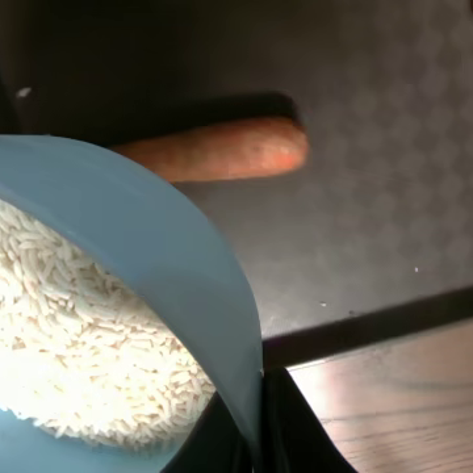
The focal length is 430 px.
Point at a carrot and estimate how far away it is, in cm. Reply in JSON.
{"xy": [254, 146], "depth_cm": 18.7}
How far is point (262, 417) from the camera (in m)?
0.076
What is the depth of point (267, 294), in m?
0.231
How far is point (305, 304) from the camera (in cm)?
23.4
